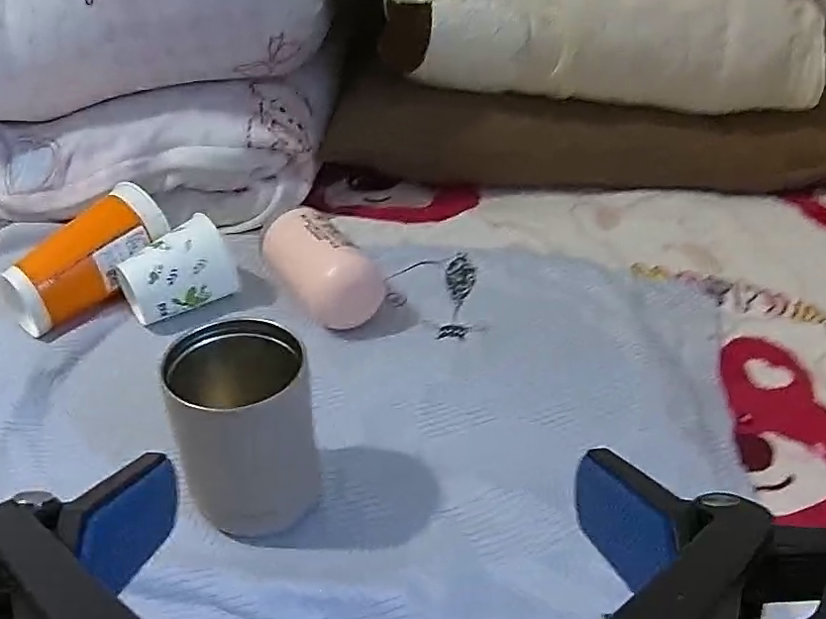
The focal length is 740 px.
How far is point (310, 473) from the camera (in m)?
0.377
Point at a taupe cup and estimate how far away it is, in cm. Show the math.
Location: (235, 379)
Edges: (227, 320), (255, 536)
Size in the image = √((255 − 227)² + (536 − 320)²) = 218 px
Actual size ≈ 11.6 cm
Distance = focal length × actual size ÷ size in the image = 740 × 11.6 ÷ 218 = 39.4 cm
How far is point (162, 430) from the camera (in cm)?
45.7
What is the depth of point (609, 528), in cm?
11.6
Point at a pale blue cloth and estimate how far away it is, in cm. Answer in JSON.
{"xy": [444, 550], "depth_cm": 37.7}
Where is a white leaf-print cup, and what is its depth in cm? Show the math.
Location: (185, 272)
Edges: (125, 299), (226, 248)
Size in the image = √((226 − 125)² + (299 − 248)²) = 113 px
Actual size ≈ 8.4 cm
Distance = focal length × actual size ÷ size in the image = 740 × 8.4 ÷ 113 = 55.0 cm
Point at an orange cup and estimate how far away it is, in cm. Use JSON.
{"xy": [64, 276], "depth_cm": 52.6}
